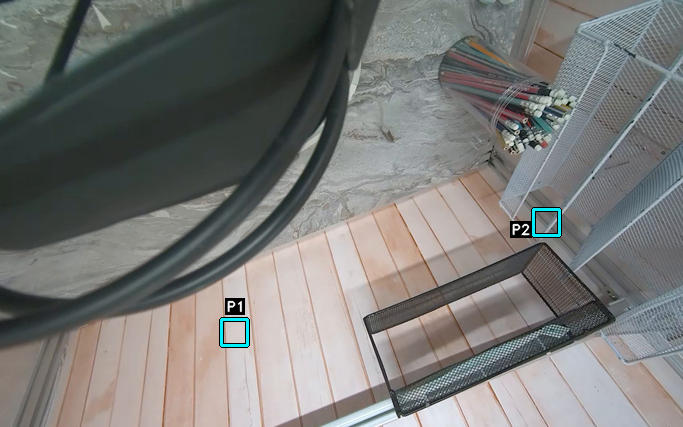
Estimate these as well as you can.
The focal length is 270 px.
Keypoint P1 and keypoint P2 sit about 74.2 cm from each other.
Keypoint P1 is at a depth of 61.8 cm.
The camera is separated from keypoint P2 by 60.0 cm.
